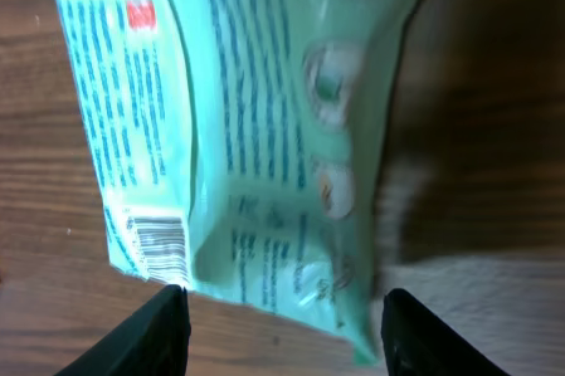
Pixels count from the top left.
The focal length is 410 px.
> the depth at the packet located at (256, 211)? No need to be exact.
9 cm.
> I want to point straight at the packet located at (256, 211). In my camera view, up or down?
Up.
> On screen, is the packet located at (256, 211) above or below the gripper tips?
Above.
